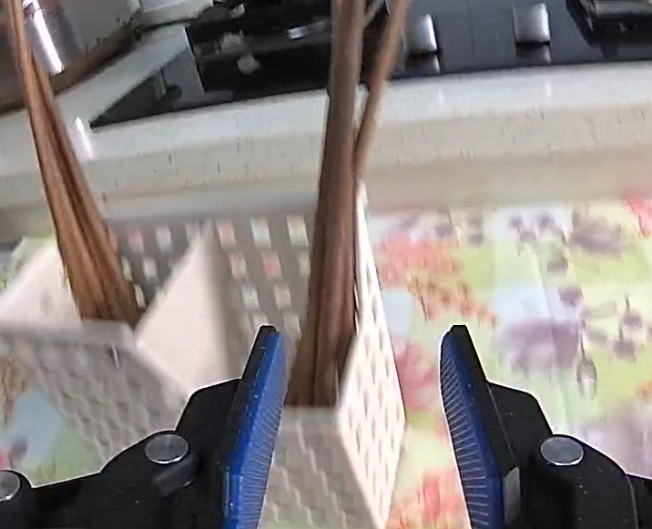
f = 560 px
Question: What distance separates the white lattice utensil holder @ column 339, row 425 from the camera?
Answer: Approximately 7.3 inches

Question: camera to pixel column 163, row 103 distance pls
Answer: Approximately 21.5 inches

Question: Looking at this photo, would you say pixel column 33, row 176 is nearer to the camera than pixel column 532, row 254? Yes or no?
Answer: No

Question: Checking: how far is pixel column 317, row 383 from my camera right now?
Answer: Approximately 8.8 inches

Question: How far is pixel column 14, row 366 from the white lattice utensil holder @ column 339, row 425?
Answer: Approximately 14.1 inches

Question: Camera-to-pixel column 37, row 504 range?
Answer: Approximately 2.9 inches

Question: Which one is closer up, pixel column 14, row 366 or pixel column 159, row 211?
Answer: Pixel column 159, row 211

